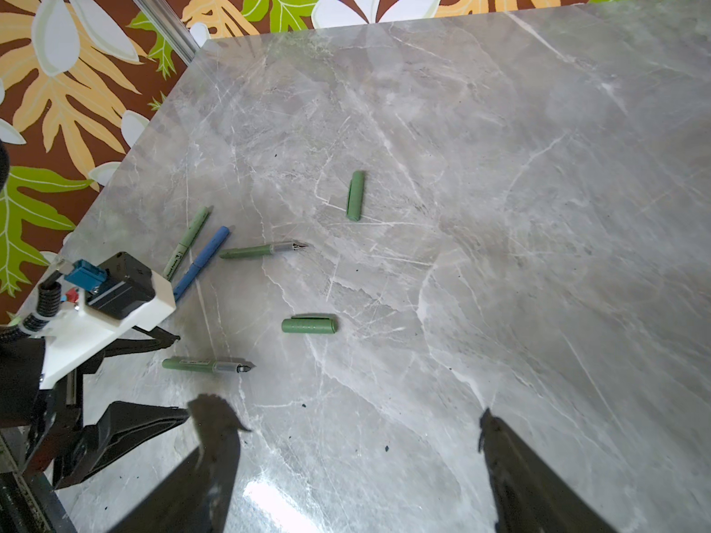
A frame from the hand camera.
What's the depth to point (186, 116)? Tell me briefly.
The distance between the lens and point (186, 116) is 563mm.
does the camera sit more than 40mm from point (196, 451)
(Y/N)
Y
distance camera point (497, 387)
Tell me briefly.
The estimated depth of point (497, 387) from the camera is 228mm.
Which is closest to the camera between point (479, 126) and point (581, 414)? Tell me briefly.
Of the two, point (479, 126) and point (581, 414), the one nearest the camera is point (581, 414).
